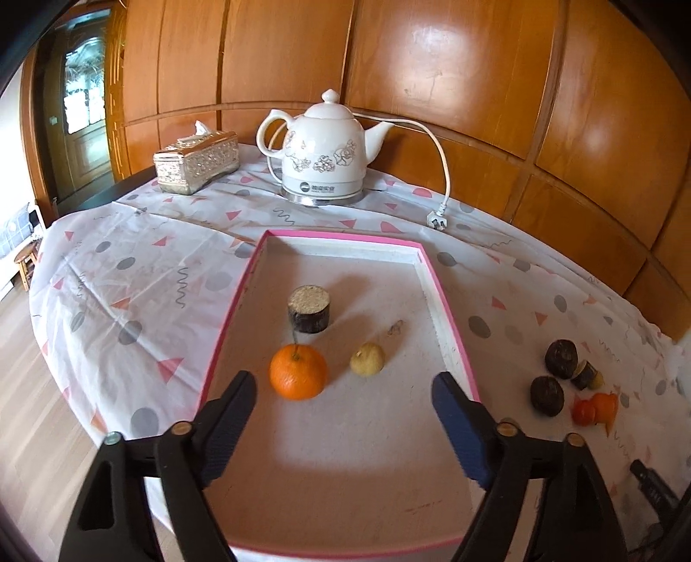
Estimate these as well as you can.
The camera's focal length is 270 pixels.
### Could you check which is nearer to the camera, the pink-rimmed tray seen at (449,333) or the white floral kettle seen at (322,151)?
pink-rimmed tray

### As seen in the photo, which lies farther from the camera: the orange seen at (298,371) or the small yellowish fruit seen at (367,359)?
small yellowish fruit

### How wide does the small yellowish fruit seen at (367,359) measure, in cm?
2.8

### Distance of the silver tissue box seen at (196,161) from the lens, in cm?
41.2

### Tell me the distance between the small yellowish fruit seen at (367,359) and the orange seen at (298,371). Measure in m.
0.054

